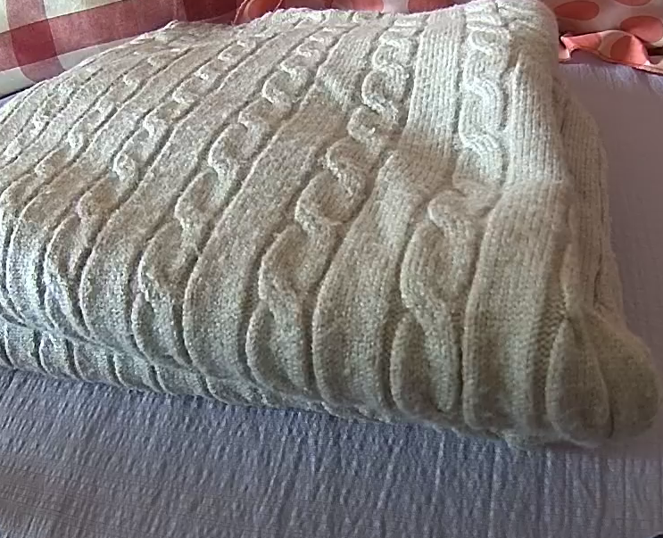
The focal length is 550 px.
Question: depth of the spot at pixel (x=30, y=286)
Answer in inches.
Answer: 4.3 in.

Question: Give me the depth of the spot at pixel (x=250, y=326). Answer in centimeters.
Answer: 9.2 cm.

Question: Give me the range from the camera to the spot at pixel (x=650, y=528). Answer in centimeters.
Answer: 9.4 cm.

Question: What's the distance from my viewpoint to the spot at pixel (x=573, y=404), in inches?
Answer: 3.0 in.

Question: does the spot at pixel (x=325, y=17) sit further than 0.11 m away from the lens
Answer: Yep.

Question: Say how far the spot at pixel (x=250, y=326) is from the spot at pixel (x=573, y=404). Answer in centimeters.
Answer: 5.4 cm.

